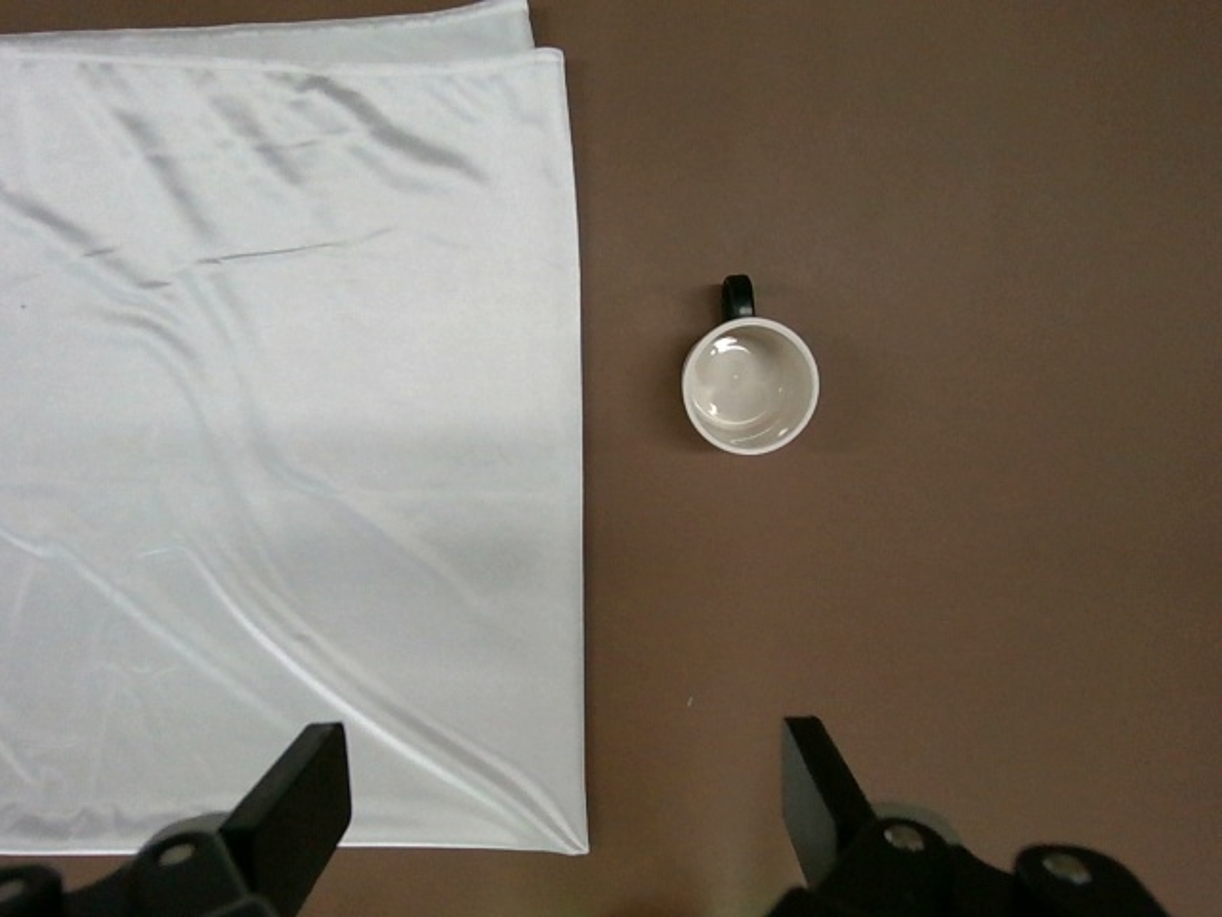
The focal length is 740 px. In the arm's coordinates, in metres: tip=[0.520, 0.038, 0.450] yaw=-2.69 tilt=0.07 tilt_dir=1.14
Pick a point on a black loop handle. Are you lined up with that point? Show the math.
Black loop handle: pixel (736, 287)
Spot straight below the gripper: (625, 446)
Offset right in the picture: about 0.083 m
Offset up in the picture: about 0.124 m
Picture right, in the arm's axes = (cos(yaw), sin(yaw)) = (cos(-2.69), sin(-2.69)) = (-0.900, -0.436)
Picture up, in the arm's axes = (-sin(yaw), cos(yaw)) = (0.436, -0.900)
Move = offset right * picture right + offset up * picture up = 0.083 * (-0.900, -0.436) + 0.124 * (0.436, -0.900) = (-0.021, -0.148) m
Goal = tip + move = (0.520, 0.038) + (-0.021, -0.148) = (0.499, -0.110) m
Length of the move = sqrt((-0.021)^2 + (-0.148)^2) = 0.149 m
Lined up (within 0.02 m)? 0.149 >= 0.02, so no
